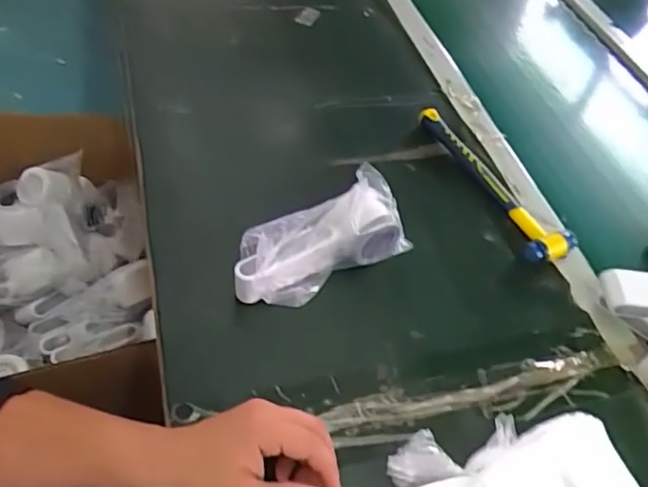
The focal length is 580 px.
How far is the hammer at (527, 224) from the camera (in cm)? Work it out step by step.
Edges: (419, 118), (567, 253)
Actual span across the line of sight ≈ 23.1 cm
Span in the image = √((567 − 419)² + (253 − 118)²) = 200 px
Distance = focal length × actual span ÷ span in the image = 580 × 23.1 ÷ 200 = 67.0 cm
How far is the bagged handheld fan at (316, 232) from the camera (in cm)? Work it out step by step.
Edges: (235, 287), (397, 203)
Actual span across the line of sight ≈ 17.3 cm
Span in the image = √((397 − 235)² + (287 − 203)²) = 182 px
Distance = focal length × actual span ÷ span in the image = 580 × 17.3 ÷ 182 = 55.1 cm
